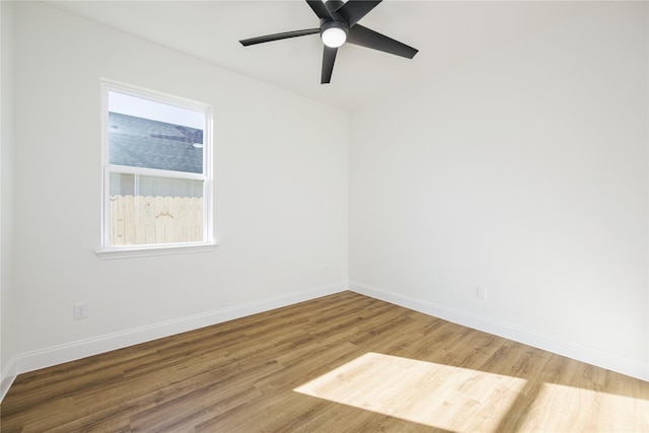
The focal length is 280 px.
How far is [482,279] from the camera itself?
2.83 meters

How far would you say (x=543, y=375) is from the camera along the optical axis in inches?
80.0

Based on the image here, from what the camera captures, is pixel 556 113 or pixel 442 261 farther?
pixel 442 261

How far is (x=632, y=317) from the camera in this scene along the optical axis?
204 cm

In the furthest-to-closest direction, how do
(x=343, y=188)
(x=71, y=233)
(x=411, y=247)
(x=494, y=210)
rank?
(x=343, y=188), (x=411, y=247), (x=494, y=210), (x=71, y=233)

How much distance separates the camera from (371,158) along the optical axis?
12.9 feet

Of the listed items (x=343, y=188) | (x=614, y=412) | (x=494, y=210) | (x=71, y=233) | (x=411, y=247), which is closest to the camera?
(x=614, y=412)

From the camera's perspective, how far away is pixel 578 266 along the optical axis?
2.27 m

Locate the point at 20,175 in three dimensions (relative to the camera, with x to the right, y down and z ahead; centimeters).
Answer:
(-221, -30, 202)

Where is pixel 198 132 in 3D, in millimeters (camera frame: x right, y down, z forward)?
(-1339, -892, 2938)

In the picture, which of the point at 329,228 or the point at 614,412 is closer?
the point at 614,412

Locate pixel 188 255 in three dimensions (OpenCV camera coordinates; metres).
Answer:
(-1.37, 0.39, 2.77)

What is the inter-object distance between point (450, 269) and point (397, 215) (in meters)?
0.93

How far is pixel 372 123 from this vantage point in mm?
3896

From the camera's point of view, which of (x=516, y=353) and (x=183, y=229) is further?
(x=183, y=229)

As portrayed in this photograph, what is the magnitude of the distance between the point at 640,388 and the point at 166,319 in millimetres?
3738

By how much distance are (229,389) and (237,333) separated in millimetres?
886

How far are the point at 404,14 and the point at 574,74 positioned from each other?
1488 millimetres

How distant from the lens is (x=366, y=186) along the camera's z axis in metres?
4.00

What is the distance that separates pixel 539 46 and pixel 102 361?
4.51 meters

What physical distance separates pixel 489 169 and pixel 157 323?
3.54 meters

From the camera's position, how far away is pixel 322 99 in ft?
12.5

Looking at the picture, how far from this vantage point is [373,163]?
153 inches
